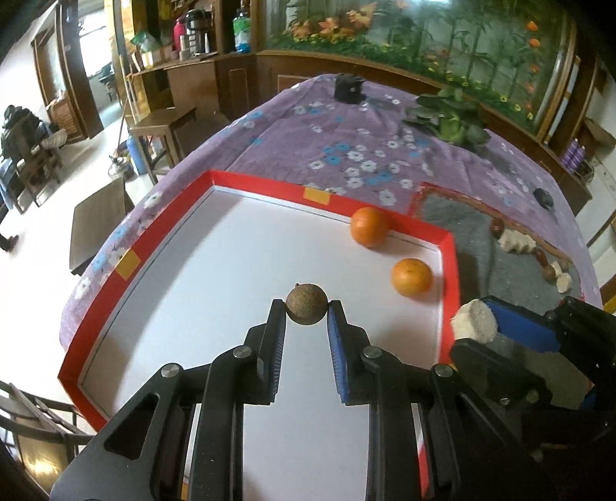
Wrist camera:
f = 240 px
the leafy plant near (451, 120) camera distance: 13.2 in.
the leafy plant near (451, 120) → the red-rimmed tray near (270, 183) length: 14.8 in.
the red-rimmed tray near (270, 183) z distance from camera: 8.9 in.
distance from the black pot near (349, 87) to the chunk near (474, 321): 19.7 in.
camera depth of pixel (153, 150): 55.7 in.
farther from viewpoint pixel (309, 312) vs the purple flowered tablecloth near (347, 127): The purple flowered tablecloth near (347, 127).
